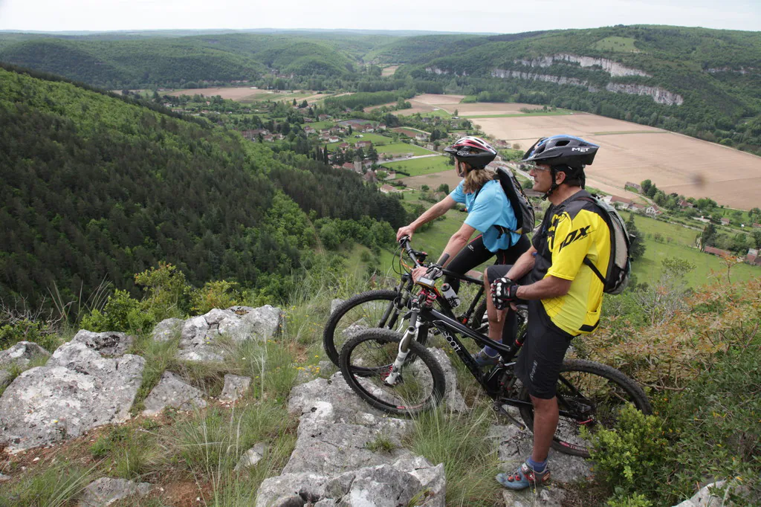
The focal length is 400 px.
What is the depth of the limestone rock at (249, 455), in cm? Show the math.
Edge pixels: (236, 471), (264, 442)
True size ≈ 30.5 cm
Size in the image = √((264 − 236)² + (471 − 442)²) = 40 px
Distance = focal length × true size ÷ size in the image = 400 × 30.5 ÷ 40 = 305.0 cm
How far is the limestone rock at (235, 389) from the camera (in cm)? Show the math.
Edge pixels: (220, 400), (251, 378)
True size ≈ 39.0 cm
Size in the image = √((251 − 220)² + (400 − 378)²) = 38 px
Distance = focal length × true size ÷ size in the image = 400 × 39.0 ÷ 38 = 410.5 cm
